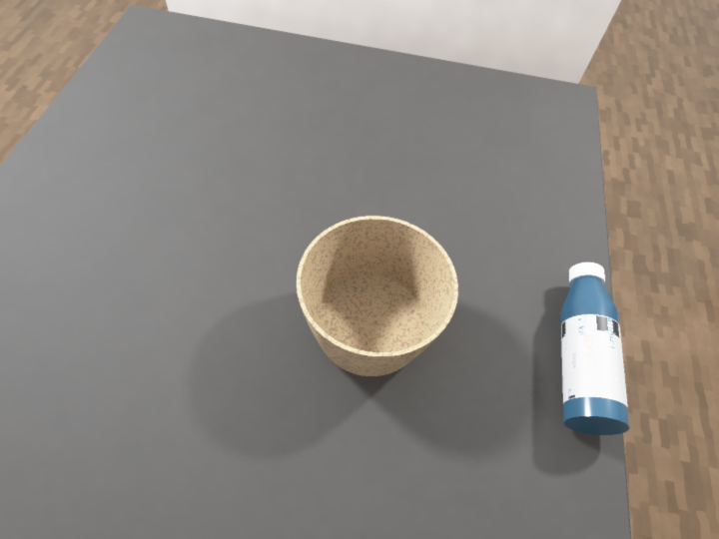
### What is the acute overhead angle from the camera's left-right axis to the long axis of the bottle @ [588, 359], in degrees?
approx. 79°

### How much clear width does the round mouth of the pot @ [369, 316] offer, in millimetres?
approx. 119 mm

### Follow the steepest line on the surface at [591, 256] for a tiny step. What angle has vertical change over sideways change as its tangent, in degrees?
approx. 0°

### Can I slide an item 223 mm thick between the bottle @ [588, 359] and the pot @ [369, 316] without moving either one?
no

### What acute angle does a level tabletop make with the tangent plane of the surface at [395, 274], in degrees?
approx. 78°

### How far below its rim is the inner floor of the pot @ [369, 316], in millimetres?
approx. 72 mm

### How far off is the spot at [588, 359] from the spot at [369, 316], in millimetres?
approx. 183 mm

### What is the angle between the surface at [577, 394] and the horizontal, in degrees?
approx. 56°

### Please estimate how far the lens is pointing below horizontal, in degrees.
approx. 58°

